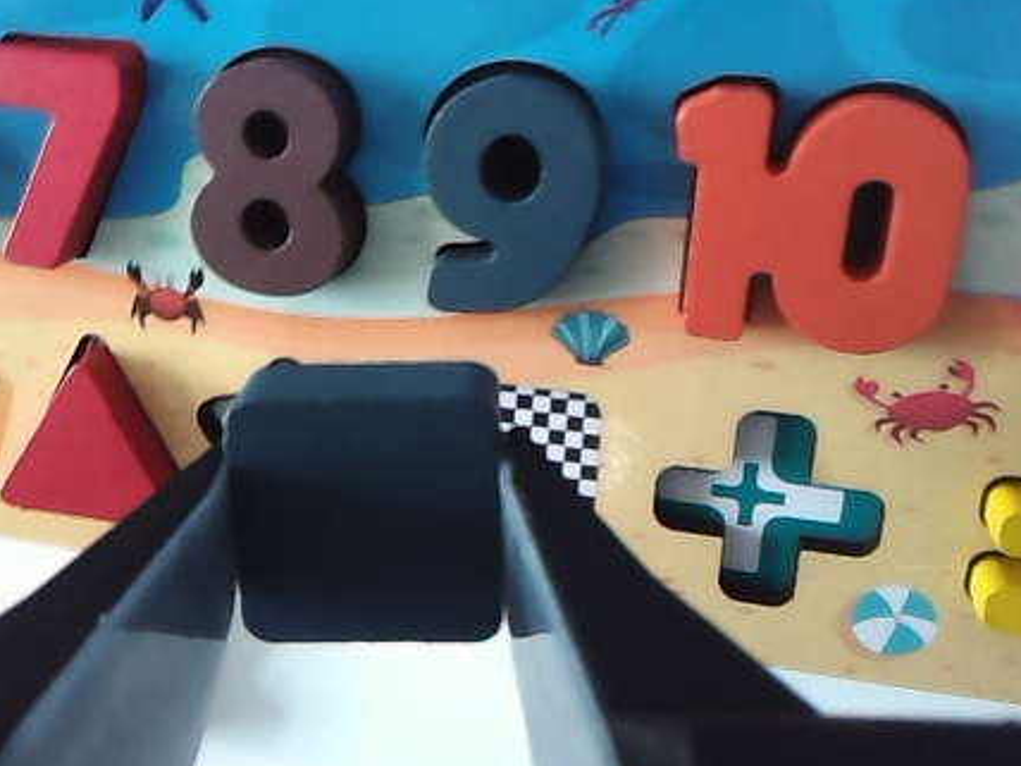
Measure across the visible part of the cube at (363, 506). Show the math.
Actual span ≈ 3.0 cm
Edges: (363, 366), (363, 640)
Span in pixels = 640 - 366 = 274 px
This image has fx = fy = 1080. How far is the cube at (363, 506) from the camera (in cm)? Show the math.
Depth = focal length × actual span / span in pixels = 1080 × 3.0 / 274 = 11.8 cm
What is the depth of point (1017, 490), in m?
0.19
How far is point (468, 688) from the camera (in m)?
0.23
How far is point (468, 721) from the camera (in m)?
0.23
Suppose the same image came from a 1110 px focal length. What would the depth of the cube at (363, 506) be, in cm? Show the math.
Depth = focal length × actual span / span in pixels = 1110 × 3.0 / 274 = 12.2 cm
